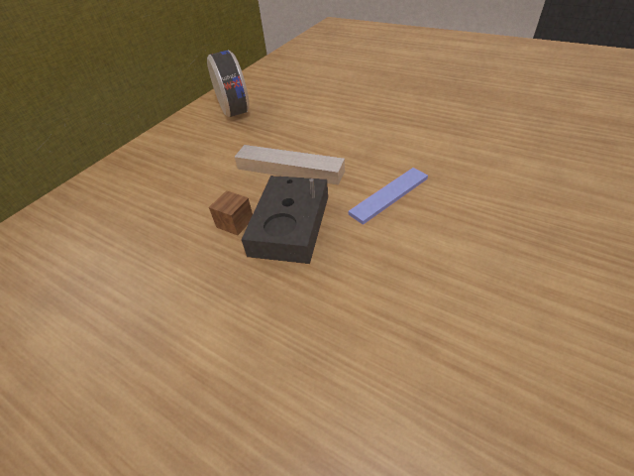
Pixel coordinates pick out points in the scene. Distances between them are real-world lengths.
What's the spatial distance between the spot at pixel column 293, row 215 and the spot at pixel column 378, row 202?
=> 9.5cm
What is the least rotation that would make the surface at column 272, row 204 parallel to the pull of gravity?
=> 90°
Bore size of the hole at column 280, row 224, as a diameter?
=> 3.2cm
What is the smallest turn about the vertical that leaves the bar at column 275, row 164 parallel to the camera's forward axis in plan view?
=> 66°
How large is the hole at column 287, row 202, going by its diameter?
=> 1.3cm
